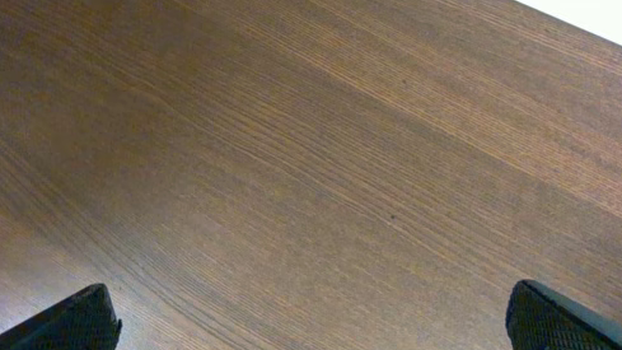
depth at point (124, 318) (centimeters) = 39.9
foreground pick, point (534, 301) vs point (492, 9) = point (534, 301)
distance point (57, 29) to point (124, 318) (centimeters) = 31.4
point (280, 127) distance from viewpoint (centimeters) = 40.4
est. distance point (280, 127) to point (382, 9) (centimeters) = 15.7
